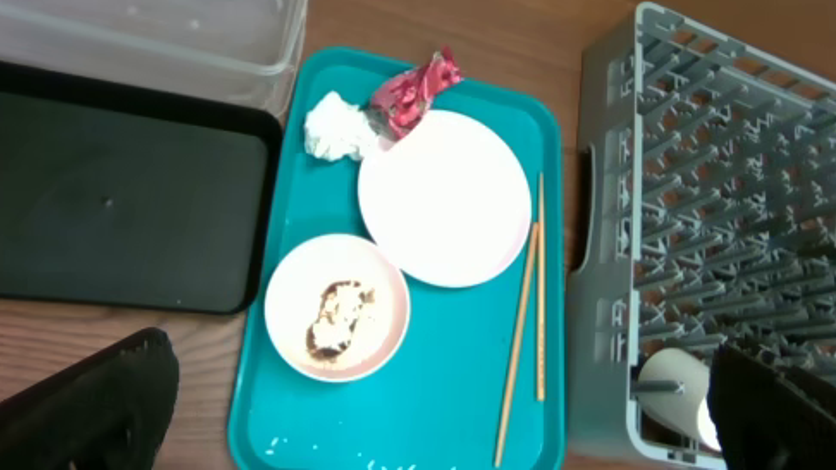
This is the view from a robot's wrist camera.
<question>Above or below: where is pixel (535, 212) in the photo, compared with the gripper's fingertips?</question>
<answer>above</answer>
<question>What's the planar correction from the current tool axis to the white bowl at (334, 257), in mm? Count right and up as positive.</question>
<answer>-98, -219</answer>
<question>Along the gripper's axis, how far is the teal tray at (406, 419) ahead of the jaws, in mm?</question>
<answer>272</answer>
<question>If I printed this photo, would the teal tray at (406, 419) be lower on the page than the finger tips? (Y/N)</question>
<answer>Y</answer>
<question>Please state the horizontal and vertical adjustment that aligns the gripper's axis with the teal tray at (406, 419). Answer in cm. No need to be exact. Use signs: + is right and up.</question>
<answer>-3, -35</answer>
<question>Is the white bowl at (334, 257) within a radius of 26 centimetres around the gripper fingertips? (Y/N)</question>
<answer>N</answer>
